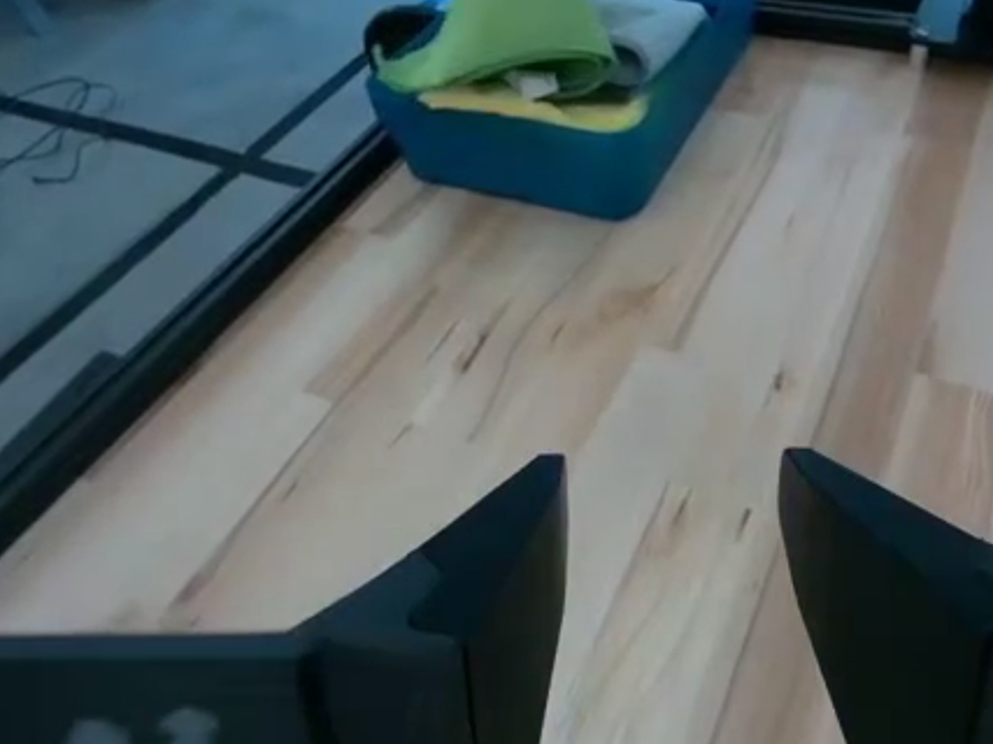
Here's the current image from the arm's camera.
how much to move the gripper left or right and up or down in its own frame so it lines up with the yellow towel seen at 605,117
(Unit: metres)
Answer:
0.008 metres to the left, 0.037 metres up.
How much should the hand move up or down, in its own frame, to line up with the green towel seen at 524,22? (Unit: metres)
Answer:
0.085 metres up.
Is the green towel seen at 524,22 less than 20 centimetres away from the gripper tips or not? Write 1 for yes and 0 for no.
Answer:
0
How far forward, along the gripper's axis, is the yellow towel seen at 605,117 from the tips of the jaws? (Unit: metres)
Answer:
Approximately 0.336 metres.
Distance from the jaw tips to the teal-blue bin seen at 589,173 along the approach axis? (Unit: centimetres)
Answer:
Approx. 34.3 centimetres.
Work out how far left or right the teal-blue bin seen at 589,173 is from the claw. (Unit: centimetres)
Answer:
1.7 centimetres to the left.
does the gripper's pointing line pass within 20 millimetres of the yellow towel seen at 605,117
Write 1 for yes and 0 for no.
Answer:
0
